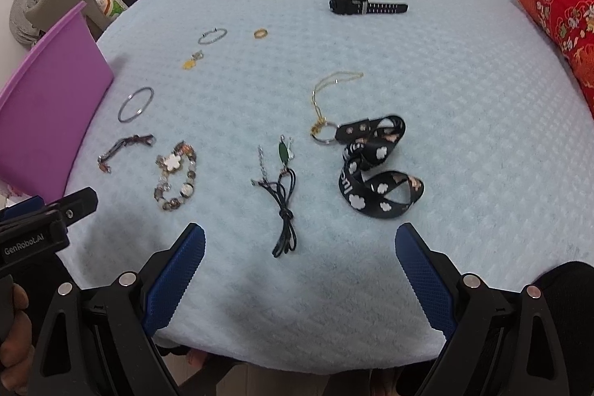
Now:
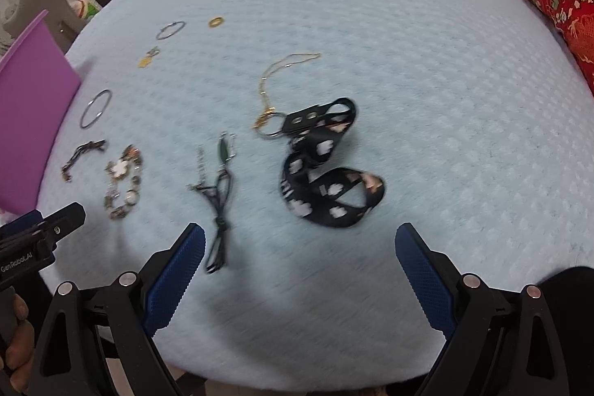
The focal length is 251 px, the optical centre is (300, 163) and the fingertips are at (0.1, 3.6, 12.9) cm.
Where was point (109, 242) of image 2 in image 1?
[159, 232]
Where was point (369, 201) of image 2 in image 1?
[412, 198]
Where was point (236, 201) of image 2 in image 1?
[296, 196]
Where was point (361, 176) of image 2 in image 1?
[408, 177]
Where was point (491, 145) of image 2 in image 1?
[502, 158]
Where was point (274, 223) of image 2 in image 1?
[333, 215]
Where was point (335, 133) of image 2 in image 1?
[390, 142]
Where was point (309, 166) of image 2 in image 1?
[363, 168]
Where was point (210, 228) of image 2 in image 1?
[275, 218]
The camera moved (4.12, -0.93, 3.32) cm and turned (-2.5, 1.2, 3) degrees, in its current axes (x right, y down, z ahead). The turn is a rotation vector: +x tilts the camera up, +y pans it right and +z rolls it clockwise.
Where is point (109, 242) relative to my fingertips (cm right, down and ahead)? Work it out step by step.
Same point in image 1: (159, 232)
Lens distortion: too large to triangulate
Estimated depth ~ 17.6 cm
Right of the camera ~ -18.0 cm
Down from the camera ~ 7.4 cm
From the fingertips = (right, down, depth) - fingertips = (-18.0, 7.4, 17.6) - (0.1, 3.6, 12.9) = (-18.1, 3.8, 4.7) cm
Between the fingers? no
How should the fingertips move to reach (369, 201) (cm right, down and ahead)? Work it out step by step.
Same point in image 1: (412, 198)
Lens distortion: too large to triangulate
Estimated depth ~ 14.7 cm
Right of the camera ~ 4.2 cm
Down from the camera ~ 2.3 cm
From the fingertips = (right, down, depth) - fingertips = (4.2, 2.3, 14.7) - (0.1, 3.6, 12.9) = (4.1, -1.3, 1.8) cm
Between the fingers? no
